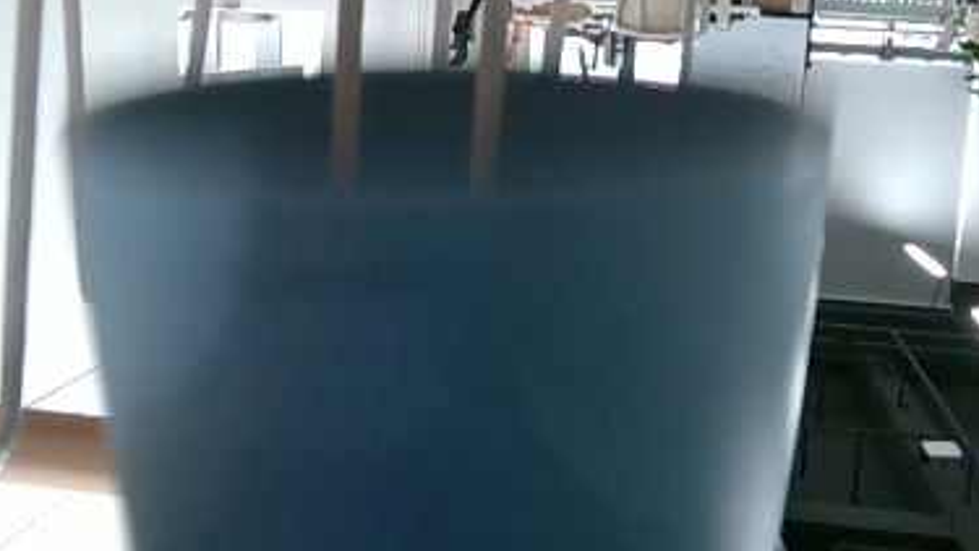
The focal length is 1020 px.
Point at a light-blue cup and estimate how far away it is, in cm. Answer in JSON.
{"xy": [455, 442], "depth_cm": 8.4}
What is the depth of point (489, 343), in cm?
8.3
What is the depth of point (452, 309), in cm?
8.3
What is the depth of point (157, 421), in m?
0.090
